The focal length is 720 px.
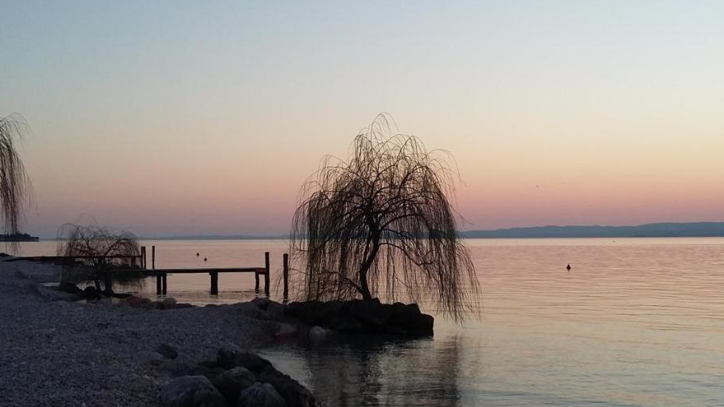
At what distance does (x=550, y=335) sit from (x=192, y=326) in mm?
10205

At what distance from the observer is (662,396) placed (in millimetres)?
12932

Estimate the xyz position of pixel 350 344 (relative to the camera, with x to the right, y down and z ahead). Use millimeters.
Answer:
(-327, 3959, 20017)

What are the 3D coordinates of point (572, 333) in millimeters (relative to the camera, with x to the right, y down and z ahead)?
(6256, 3864, 21175)

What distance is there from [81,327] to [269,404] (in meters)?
8.06

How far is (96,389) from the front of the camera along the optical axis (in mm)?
9643

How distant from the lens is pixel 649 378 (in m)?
14.6

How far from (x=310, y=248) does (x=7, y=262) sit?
129 feet

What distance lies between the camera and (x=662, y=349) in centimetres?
1819

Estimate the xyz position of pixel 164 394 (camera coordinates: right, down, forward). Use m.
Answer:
(-2.72, 2.62, 9.81)

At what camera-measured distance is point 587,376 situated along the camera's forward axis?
48.9 ft

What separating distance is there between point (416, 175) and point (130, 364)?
484 inches

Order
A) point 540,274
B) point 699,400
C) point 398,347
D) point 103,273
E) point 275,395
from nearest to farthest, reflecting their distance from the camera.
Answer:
point 275,395 → point 699,400 → point 398,347 → point 103,273 → point 540,274

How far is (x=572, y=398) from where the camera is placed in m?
12.9

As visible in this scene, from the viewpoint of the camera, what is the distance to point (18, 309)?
18.4 m

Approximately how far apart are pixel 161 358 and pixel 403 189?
1105cm

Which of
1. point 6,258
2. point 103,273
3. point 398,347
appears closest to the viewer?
point 398,347

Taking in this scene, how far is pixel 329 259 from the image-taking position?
74.0ft

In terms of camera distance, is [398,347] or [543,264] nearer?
[398,347]

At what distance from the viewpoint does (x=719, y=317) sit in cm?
2461

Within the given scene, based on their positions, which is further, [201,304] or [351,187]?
[201,304]

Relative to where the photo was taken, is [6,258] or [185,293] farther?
[6,258]

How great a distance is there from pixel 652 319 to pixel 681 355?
24.4 ft
